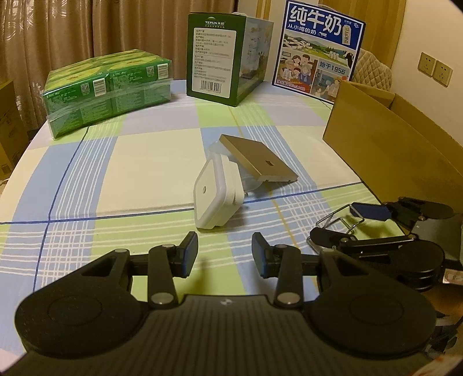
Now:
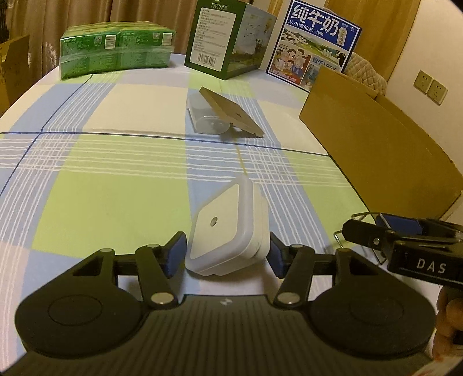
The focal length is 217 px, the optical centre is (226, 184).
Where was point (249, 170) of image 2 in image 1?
[294, 232]
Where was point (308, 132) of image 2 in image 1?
[336, 157]
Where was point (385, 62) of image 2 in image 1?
[386, 49]
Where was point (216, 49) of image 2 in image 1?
[219, 73]
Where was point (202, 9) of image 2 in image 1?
[195, 29]
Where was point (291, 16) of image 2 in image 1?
[289, 19]
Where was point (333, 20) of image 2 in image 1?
[335, 18]
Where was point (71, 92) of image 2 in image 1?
[70, 156]
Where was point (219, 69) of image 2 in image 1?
[227, 96]
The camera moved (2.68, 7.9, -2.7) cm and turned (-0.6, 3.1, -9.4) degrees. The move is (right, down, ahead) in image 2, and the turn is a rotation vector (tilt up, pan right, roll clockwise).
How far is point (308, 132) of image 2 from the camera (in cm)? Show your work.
Match in image 1: (336, 157)
Lens distortion: too large to triangulate
Depth by eye: about 39.0 cm
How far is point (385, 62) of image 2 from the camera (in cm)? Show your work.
Match in image 1: (386, 49)
Lens distortion: too large to triangulate
Depth by eye: about 65.5 cm
